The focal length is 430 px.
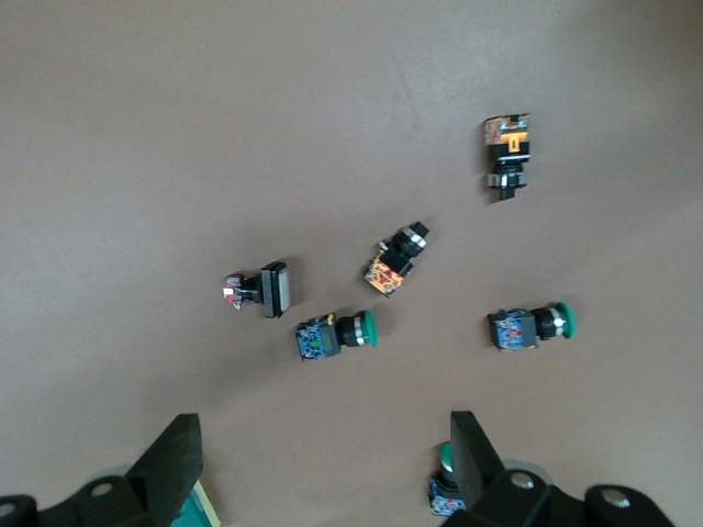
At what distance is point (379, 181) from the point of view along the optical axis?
41.7 cm

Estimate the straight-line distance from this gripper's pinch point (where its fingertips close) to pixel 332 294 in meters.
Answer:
0.279

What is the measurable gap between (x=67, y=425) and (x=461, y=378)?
43.9cm

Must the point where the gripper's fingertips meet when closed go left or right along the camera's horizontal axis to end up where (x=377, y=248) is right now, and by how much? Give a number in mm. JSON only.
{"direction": "right", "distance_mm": 34}

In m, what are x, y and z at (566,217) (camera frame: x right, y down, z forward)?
(0.215, -0.048, 0.429)

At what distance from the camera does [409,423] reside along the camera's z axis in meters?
0.475

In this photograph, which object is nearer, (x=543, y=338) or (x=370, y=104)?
(x=370, y=104)

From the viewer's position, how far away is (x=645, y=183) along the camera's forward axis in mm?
423

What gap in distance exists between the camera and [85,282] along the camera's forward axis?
0.432 metres

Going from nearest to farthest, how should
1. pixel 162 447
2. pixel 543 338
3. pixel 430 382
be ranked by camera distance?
pixel 162 447, pixel 543 338, pixel 430 382

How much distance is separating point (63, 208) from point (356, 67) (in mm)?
317

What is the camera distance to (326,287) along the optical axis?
1.440 feet

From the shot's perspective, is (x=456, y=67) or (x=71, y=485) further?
(x=71, y=485)

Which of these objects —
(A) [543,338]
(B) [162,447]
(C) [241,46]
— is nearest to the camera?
(B) [162,447]

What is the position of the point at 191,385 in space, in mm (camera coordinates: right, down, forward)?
(-176, 131, 460)

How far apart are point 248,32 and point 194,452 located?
0.369 m

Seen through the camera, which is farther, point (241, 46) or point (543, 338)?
point (543, 338)

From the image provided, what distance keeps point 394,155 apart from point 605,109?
0.683 feet

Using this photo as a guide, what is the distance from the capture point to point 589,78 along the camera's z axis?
0.400 m

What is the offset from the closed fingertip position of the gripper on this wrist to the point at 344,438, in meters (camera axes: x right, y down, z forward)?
(0.000, 0.136, 0.314)

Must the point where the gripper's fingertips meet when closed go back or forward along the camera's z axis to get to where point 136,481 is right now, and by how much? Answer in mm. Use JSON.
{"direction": "back", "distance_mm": 51}

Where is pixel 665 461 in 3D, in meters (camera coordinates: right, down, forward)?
(0.364, 0.230, 0.494)

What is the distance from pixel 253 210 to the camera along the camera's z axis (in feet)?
1.379

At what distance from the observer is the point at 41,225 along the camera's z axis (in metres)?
0.419

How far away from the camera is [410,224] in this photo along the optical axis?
16.75 inches

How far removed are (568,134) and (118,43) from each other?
43.2cm

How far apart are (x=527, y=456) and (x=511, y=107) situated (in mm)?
385
